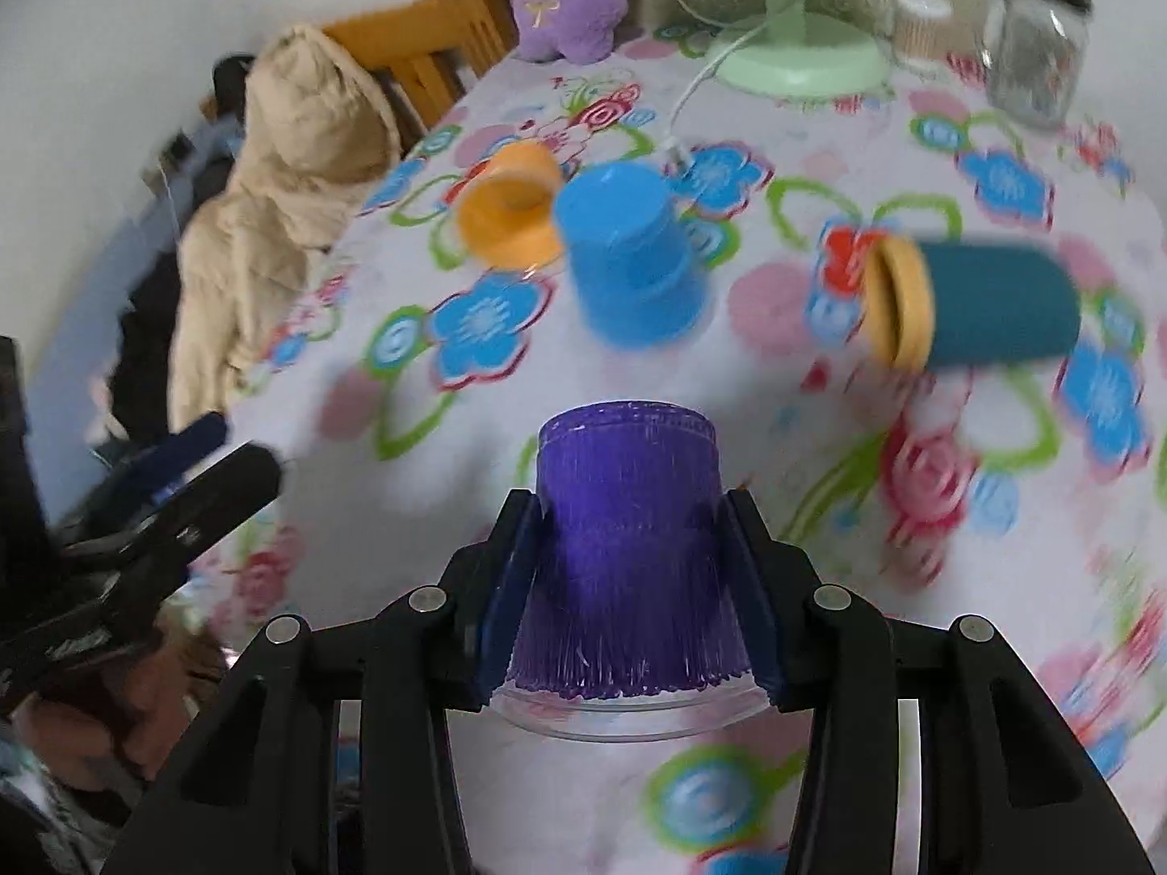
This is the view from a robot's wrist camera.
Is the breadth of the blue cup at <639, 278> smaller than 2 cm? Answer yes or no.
No
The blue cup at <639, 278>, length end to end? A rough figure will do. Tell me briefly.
around 9 cm
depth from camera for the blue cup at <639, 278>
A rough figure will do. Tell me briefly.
That's 21 cm.
